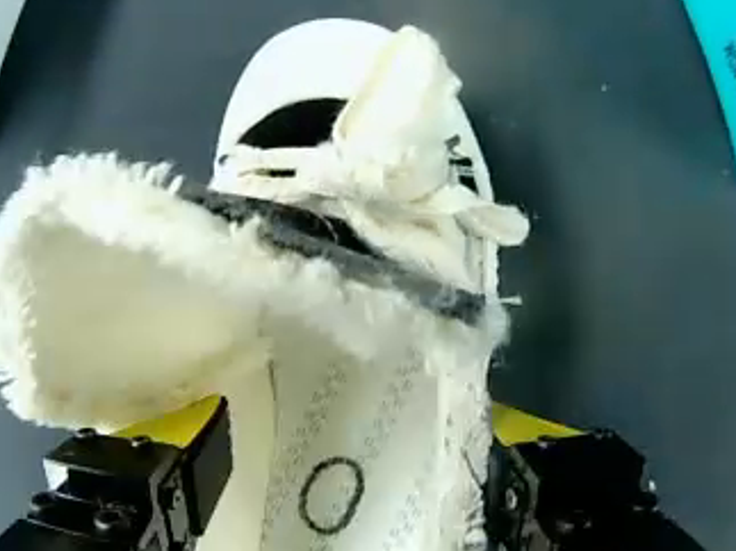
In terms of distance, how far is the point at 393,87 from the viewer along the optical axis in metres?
0.110

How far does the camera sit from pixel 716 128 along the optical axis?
18.6cm

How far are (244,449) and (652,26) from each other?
0.261 m

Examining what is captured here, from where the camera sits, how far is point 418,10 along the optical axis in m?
0.199

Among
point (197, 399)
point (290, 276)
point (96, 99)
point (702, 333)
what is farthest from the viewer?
point (96, 99)

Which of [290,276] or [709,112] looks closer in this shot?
[290,276]

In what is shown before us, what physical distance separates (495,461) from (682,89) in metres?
0.208

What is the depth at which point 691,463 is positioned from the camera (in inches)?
6.68

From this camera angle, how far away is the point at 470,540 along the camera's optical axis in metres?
0.087

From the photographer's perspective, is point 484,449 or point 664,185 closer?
point 484,449

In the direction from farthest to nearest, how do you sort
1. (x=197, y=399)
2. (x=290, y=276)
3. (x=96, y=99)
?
(x=96, y=99) → (x=197, y=399) → (x=290, y=276)

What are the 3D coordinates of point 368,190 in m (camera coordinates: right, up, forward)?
(0.000, 0.019, 0.105)

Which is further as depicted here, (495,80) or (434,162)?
(495,80)

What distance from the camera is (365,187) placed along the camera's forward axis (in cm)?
10.5

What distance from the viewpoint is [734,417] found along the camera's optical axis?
0.170 m

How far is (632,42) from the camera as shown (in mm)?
193

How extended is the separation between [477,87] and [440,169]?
10.3cm

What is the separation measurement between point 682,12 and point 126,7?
30.7 centimetres

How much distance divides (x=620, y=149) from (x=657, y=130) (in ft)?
0.081

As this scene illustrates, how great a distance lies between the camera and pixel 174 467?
0.077m

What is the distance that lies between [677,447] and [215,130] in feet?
0.818

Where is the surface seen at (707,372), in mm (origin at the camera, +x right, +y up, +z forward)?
(152, -47, 174)

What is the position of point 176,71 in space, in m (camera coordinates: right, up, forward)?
(-0.091, 0.096, 0.202)
